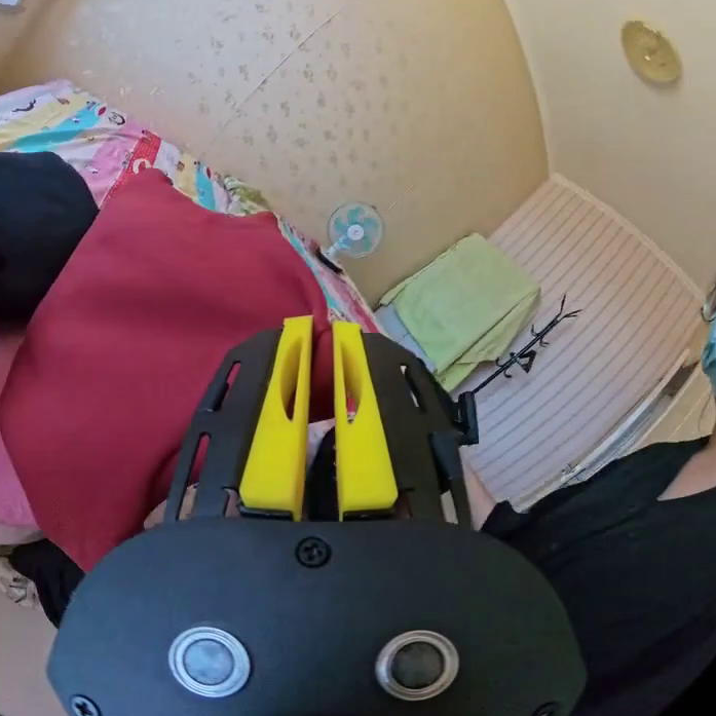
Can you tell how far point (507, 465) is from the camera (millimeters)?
Around 2416 mm.
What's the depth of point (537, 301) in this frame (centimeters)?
Point (537, 301) sits about 245.4 cm away.
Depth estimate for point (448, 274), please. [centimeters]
Somewhere near 267.4 cm.
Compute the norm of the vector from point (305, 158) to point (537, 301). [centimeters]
~235.3 cm
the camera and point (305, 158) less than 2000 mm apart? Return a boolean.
True
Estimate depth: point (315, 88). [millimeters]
Close to 1199 mm.
